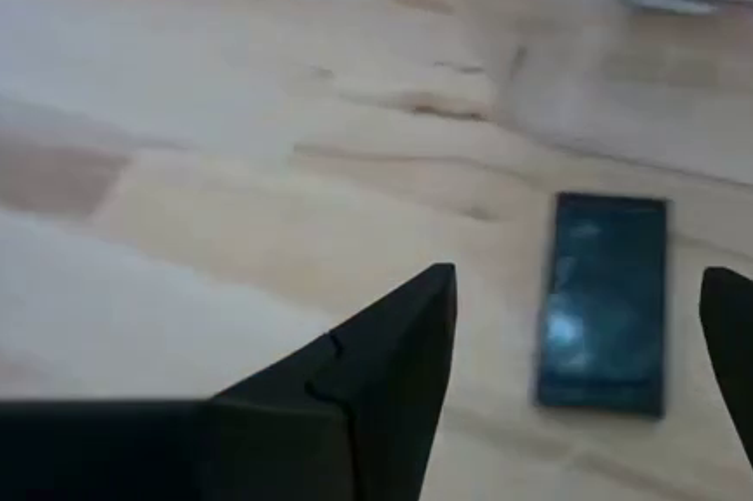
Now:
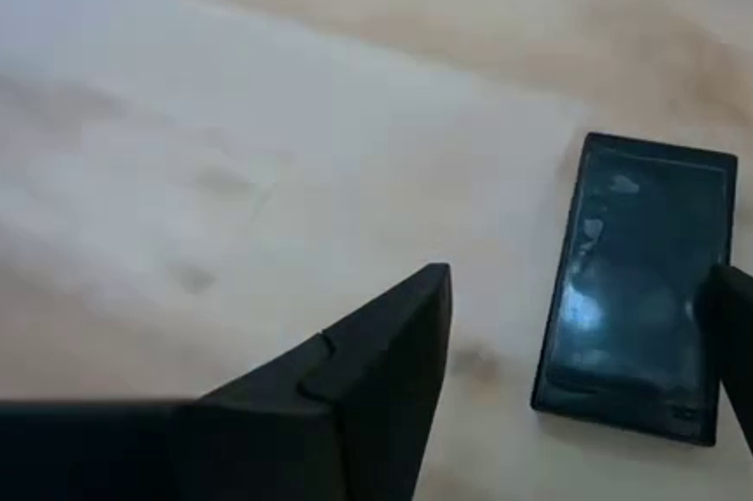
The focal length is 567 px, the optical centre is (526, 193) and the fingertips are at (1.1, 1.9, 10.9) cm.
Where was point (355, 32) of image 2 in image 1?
[251, 280]
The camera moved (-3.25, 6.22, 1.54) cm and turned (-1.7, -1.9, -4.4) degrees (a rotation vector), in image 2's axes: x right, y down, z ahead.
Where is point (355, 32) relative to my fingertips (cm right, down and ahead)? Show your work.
In image 1: (251, 280)
Lens distortion: small
Without the rotation = (251, 280) rotated by (1.7, 1.9, 4.4) degrees = (270, 241)
Parallax in y = 241 - 32 = 209 px
Pixels from centre = 241 - 193 = 48 px
Depth = (focal length * move down - pixels from centre * move ahead) / parallax = (567 * 6.22 - 48 * 1.54) / 209 = (3526.74 - 73.92) / 209 = 3452.82 / 209 = 16.5 cm
Right of the camera = (x - centre x) * depth / focal length = (355 - 526) * 16.5 / 567 = -5.0 cm
Down from the camera = (y - centre y) * depth / focal length = (32 - 193) * 16.5 / 567 = -4.7 cm
Offset = (right, down, depth) - fingertips = (-5.0, -4.7, 16.5) - (1.1, 1.9, 10.9) = (-6.1, -6.6, 5.6) cm
Between the fingers? no
